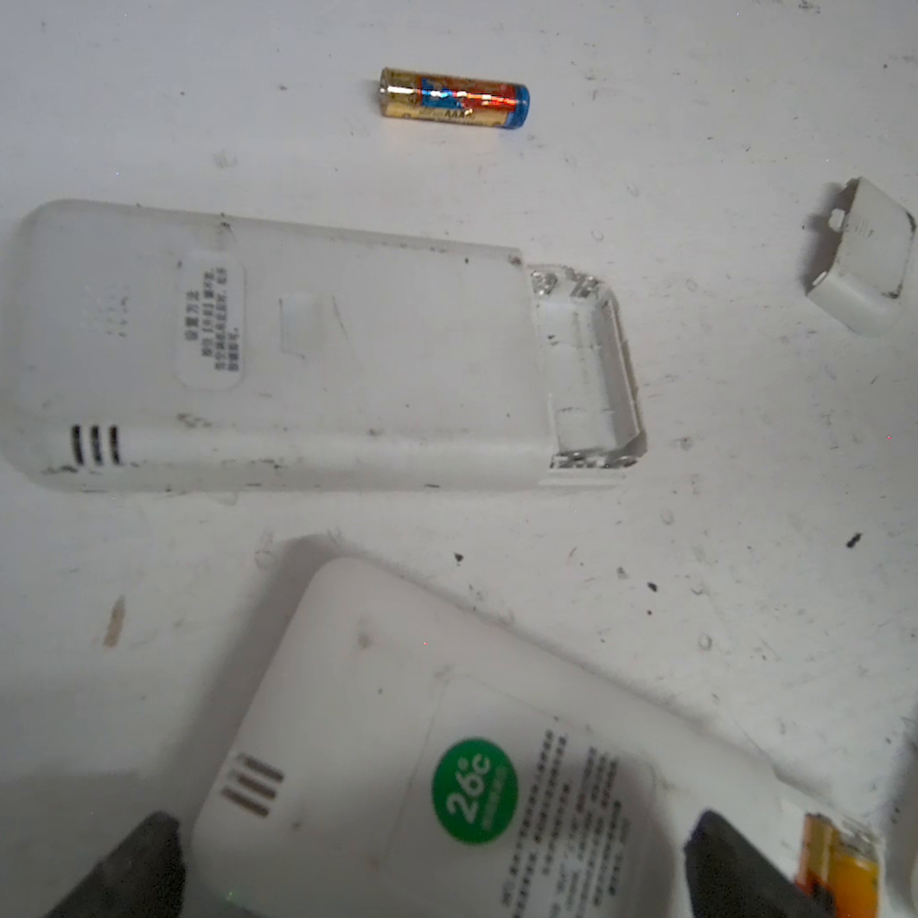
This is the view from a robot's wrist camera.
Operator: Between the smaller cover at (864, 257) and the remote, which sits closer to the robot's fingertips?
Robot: The remote
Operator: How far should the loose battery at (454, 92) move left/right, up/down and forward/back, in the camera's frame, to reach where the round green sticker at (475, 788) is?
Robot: 0.1 cm right / 14.8 cm down / 6.2 cm back
